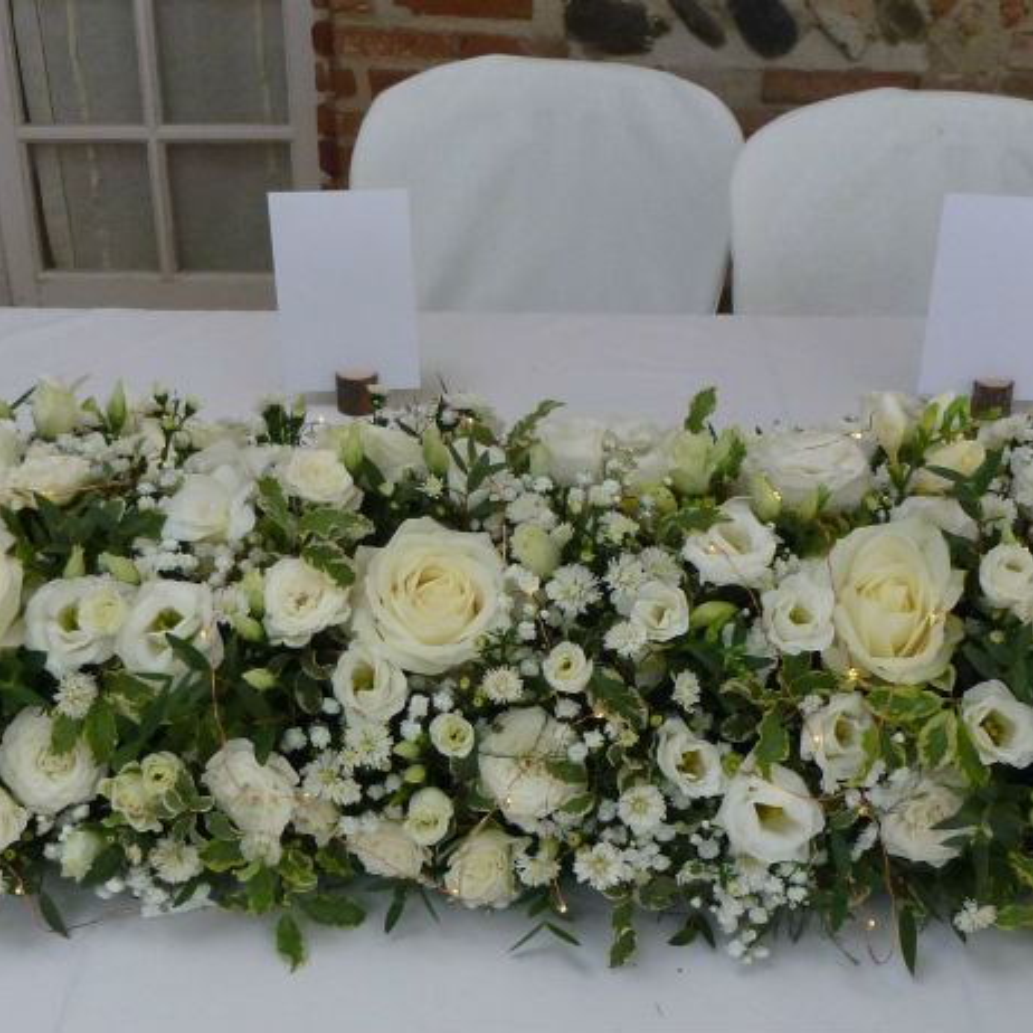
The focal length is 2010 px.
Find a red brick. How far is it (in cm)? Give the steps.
Position in the image: (826, 83)
Opposite edges: (763, 88), (915, 79)
Span in the image = sqrt((915 - 763)^2 + (88 - 79)^2) = 152 px
True span ≈ 20.1 cm
Depth = focal length * true span / span in the image = 2010 * 20.1 / 152 = 265.8 cm
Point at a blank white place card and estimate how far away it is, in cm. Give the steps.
Position in the image: (1000, 294)
Opposite edges: (969, 390), (1027, 197)
Span in the image = sqrt((1027 - 969)^2 + (390 - 197)^2) = 202 px
True span ≈ 15.8 cm
Depth = focal length * true span / span in the image = 2010 * 15.8 / 202 = 157.2 cm
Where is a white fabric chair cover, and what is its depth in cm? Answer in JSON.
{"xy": [893, 188], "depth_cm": 197.4}
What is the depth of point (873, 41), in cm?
262.2
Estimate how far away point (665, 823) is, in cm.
111.9
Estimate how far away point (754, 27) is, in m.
2.62
